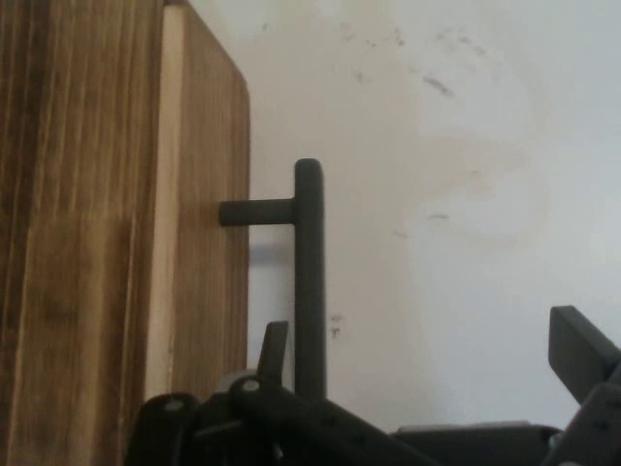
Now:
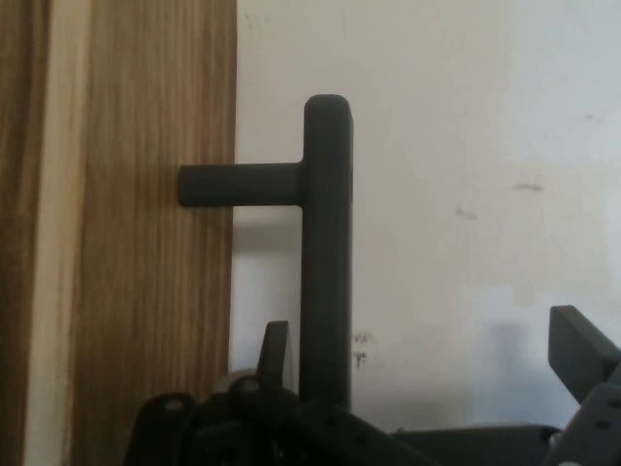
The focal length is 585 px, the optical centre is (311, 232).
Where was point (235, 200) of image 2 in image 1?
[253, 222]
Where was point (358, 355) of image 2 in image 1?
[334, 330]
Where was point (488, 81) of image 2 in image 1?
[412, 150]
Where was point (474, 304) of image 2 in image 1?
[407, 293]
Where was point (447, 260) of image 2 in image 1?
[389, 265]
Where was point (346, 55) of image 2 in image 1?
[321, 135]
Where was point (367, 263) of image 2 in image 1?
[337, 269]
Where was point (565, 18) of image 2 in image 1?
[458, 111]
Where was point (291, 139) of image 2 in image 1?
[286, 189]
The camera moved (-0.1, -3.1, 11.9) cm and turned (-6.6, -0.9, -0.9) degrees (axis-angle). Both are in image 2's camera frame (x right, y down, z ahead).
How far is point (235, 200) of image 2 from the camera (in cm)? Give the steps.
In image 1: (253, 222)
Lens distortion: small
With the camera's turn undone = (253, 222) rotated by (6.6, 0.9, 0.9) degrees = (263, 153)
Parallax in y = 153 - 200 = -47 px
Pixels from centre = 153 - 232 = -79 px
Depth = (focal length * move down - pixels from centre * move ahead) / parallax = (585 * (-3.1) - (-79) * 11.9) / (-47) = (-1813.5 - (-940.1)) / (-47) = -873.4 / (-47) = 18.6 cm
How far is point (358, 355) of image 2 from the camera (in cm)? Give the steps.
In image 1: (334, 330)
Lens distortion: small
With the camera's turn undone = (334, 330) rotated by (6.6, 0.9, 0.9) degrees = (342, 262)
Parallax in y = 262 - 355 = -93 px
Pixels from centre = 262 - 232 = 30 px
Depth = (focal length * move down - pixels from centre * move ahead) / parallax = (585 * (-3.1) - 30 * 11.9) / (-93) = (-1813.5 - 357) / (-93) = -2170.5 / (-93) = 23.3 cm
